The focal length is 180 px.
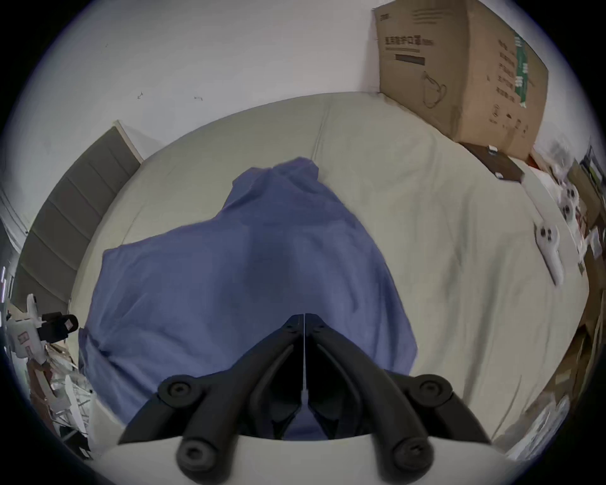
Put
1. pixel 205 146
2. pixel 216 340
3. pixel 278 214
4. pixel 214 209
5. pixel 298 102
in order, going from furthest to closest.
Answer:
pixel 298 102, pixel 205 146, pixel 214 209, pixel 278 214, pixel 216 340

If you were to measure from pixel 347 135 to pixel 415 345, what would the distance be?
0.41 meters

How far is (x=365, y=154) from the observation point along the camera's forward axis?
0.31 meters

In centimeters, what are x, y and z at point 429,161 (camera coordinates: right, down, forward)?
(25.3, -16.3, 27.5)

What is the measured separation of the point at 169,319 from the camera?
0.610 ft

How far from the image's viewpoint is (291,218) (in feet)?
0.78

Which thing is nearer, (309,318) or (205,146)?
(309,318)

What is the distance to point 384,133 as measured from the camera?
0.35 meters

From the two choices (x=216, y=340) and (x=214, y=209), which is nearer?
(x=216, y=340)

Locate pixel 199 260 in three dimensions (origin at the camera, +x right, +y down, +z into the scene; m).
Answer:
(-0.144, 0.025, 0.221)

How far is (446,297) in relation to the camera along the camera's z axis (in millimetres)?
150

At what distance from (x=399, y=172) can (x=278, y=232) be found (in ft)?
0.75

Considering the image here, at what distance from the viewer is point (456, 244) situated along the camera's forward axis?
179 millimetres

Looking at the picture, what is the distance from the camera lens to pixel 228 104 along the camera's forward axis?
2.271 feet

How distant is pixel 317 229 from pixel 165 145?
47.39 inches

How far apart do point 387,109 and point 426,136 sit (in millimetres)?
228

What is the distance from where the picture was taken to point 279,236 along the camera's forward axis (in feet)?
0.72

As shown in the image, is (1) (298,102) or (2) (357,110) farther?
(1) (298,102)

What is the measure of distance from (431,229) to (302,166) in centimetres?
22.4

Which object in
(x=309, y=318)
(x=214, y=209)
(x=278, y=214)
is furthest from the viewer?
(x=214, y=209)

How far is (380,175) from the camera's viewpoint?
267 millimetres

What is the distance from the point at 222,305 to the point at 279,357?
5.89 inches

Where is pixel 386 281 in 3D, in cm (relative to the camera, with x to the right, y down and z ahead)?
(8.7, 4.0, 17.2)
